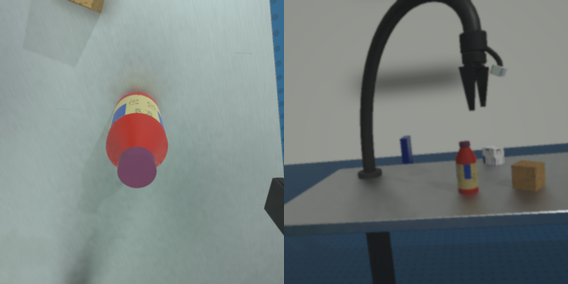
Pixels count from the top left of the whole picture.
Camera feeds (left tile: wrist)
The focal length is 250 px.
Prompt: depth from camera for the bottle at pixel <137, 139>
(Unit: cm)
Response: 20.4 cm.

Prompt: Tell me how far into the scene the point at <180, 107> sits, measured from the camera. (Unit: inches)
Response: 12.5 in.

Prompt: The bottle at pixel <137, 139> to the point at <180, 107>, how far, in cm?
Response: 13.1 cm.

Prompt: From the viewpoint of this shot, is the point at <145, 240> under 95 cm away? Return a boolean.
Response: True

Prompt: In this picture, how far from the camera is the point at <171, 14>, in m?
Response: 0.274 m.

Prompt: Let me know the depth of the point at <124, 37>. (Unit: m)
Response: 0.282 m.

